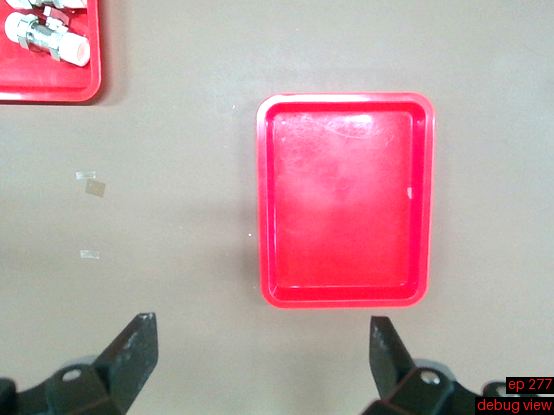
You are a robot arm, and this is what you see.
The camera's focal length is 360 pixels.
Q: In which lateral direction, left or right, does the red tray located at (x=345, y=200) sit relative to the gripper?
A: Right
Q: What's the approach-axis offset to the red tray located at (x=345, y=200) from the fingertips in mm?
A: 419 mm
